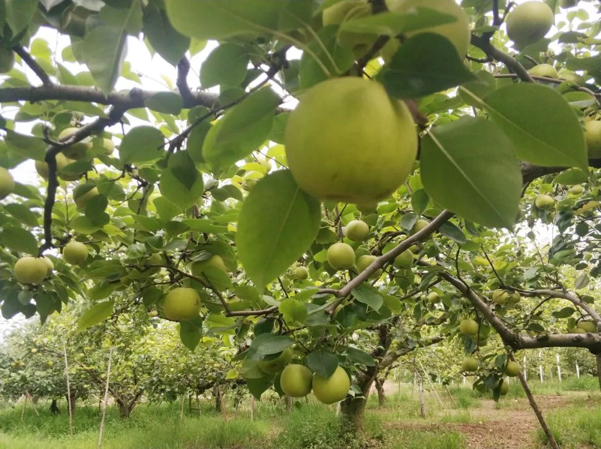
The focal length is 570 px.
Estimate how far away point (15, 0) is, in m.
0.597
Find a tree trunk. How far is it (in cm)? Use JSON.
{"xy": [358, 405], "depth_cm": 422.0}
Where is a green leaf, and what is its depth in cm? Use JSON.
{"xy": [535, 129], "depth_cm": 46.1}
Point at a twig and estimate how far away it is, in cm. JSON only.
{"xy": [33, 65], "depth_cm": 72.4}
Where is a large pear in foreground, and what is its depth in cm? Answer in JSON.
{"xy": [350, 142], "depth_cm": 40.9}
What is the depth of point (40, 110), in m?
0.883
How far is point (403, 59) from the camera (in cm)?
41.9
